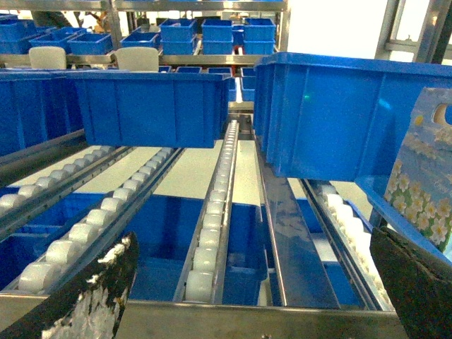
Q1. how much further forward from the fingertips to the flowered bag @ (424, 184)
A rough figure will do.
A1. Around 16 centimetres forward.

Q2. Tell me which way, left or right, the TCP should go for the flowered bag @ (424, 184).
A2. I'm going with right.

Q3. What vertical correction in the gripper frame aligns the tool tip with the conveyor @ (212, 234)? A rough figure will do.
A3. Shift 15 centimetres down.

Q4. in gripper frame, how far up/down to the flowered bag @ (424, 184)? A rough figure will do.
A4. Move 8 centimetres down.

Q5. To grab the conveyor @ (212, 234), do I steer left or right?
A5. From what I can see, left.

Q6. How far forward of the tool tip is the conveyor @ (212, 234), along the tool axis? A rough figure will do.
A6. Looks like 17 centimetres.

